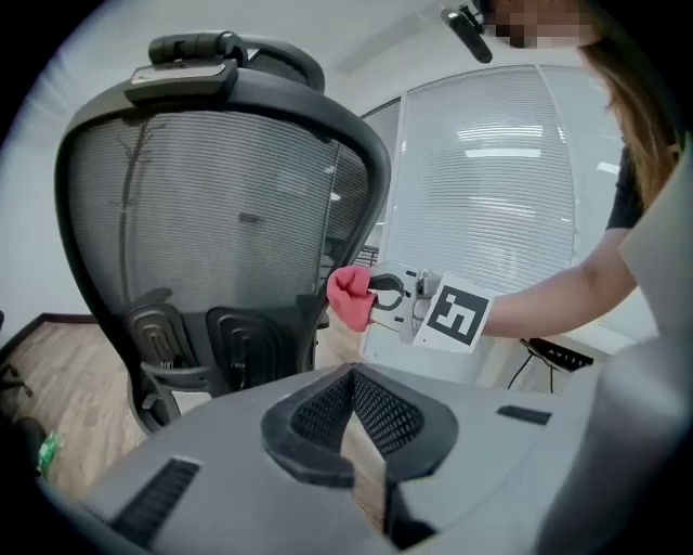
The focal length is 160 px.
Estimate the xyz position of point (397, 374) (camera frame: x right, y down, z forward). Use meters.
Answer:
(0.030, 0.057, 0.087)

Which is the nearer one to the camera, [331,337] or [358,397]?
[358,397]

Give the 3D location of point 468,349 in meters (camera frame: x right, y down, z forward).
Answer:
(0.124, 0.072, 0.137)

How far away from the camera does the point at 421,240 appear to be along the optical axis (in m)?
0.96

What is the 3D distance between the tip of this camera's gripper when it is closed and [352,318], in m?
0.11

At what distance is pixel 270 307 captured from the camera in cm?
24.3

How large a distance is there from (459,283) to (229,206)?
26.4cm

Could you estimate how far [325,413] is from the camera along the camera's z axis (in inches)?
2.88

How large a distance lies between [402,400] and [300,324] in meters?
0.24

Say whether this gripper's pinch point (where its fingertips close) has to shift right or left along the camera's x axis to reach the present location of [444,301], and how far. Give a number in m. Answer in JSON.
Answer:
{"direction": "right", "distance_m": 0.099}

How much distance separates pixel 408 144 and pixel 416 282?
1.31 meters

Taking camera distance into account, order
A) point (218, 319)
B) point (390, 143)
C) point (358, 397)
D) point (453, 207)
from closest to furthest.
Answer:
point (358, 397) < point (218, 319) < point (453, 207) < point (390, 143)

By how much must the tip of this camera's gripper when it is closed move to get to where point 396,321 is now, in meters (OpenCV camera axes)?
(0.060, 0.004, 0.101)

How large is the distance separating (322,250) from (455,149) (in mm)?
1166

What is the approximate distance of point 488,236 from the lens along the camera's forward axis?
67.0 cm

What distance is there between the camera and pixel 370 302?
0.23m

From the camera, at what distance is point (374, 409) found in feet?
0.25

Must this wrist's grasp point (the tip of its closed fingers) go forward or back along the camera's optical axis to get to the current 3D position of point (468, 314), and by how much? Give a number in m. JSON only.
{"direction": "forward", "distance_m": 0.035}

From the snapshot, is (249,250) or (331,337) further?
(331,337)

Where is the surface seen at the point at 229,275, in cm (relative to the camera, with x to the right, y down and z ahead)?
(-15.7, -0.4, 19.0)

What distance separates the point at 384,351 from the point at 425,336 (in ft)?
3.43

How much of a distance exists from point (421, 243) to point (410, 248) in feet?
0.26

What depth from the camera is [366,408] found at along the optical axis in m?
0.08

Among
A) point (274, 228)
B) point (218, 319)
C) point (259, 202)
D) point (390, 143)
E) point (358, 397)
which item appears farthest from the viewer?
point (390, 143)

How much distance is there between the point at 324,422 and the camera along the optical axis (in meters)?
0.07

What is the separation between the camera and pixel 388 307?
225 millimetres
